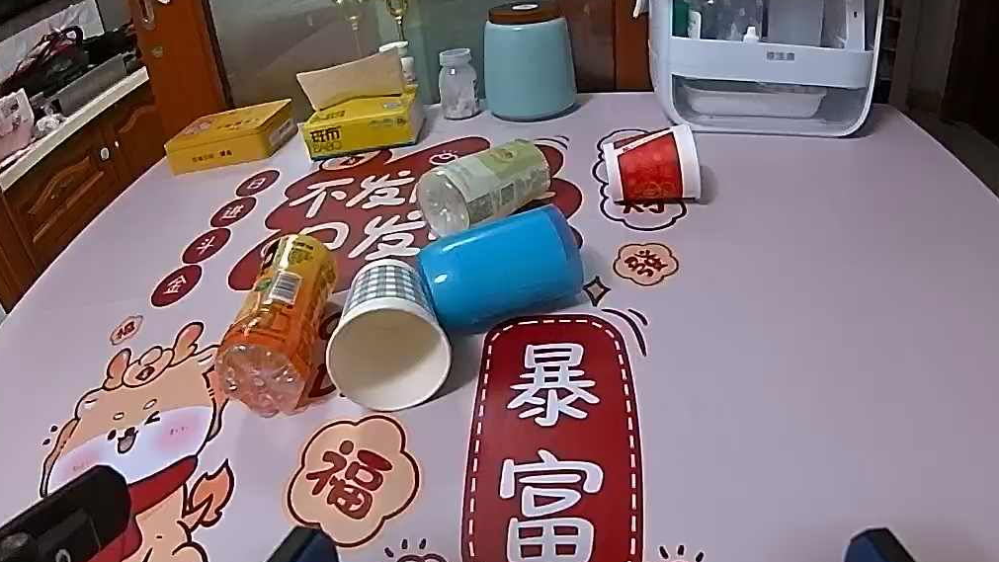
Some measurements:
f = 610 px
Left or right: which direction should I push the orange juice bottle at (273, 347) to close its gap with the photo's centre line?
right
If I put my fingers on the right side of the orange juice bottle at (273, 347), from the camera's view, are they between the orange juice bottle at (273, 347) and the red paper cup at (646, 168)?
yes
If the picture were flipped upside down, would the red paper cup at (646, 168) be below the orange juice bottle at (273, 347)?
yes
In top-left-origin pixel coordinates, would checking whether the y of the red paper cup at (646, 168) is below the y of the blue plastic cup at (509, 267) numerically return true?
yes
